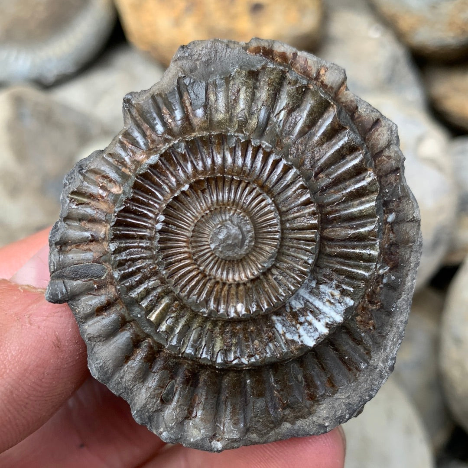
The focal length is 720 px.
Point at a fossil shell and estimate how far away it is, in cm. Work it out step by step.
Location: (241, 247)
Edge pixels: (215, 449), (266, 42)
Span in the image = √((266 − 215)² + (449 − 42)²) = 410 px
Actual span ≈ 6.2 cm
Depth = focal length × actual span ÷ span in the image = 720 × 6.2 ÷ 410 = 10.9 cm
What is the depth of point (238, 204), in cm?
10.5
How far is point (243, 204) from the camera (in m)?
0.105
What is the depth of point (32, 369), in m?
0.115
